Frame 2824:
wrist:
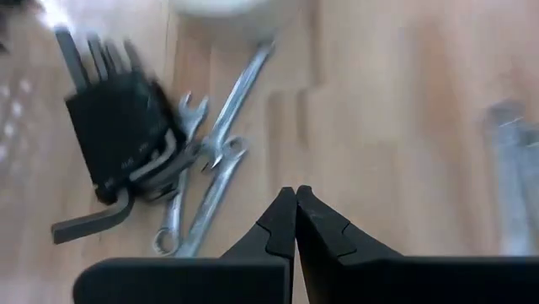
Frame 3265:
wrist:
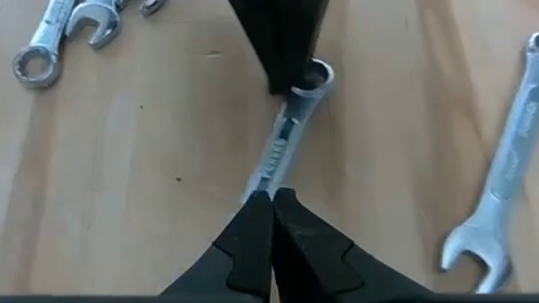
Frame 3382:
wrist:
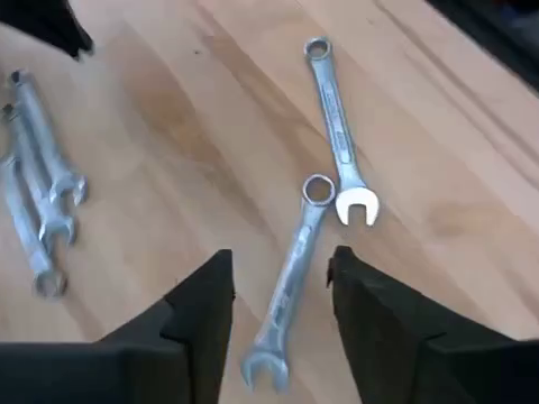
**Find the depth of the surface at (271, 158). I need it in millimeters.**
~205 mm.

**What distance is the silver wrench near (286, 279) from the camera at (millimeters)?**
~189 mm.

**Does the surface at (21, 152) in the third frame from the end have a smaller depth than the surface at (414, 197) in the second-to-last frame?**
No.

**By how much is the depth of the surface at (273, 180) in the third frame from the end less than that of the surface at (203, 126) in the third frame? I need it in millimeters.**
33 mm.

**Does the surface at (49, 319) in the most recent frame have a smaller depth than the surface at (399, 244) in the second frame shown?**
No.

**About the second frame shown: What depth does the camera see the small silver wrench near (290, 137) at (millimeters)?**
~155 mm.

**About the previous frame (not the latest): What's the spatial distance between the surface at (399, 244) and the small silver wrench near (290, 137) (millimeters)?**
~53 mm.

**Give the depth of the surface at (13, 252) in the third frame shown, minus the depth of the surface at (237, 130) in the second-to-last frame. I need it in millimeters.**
59 mm.

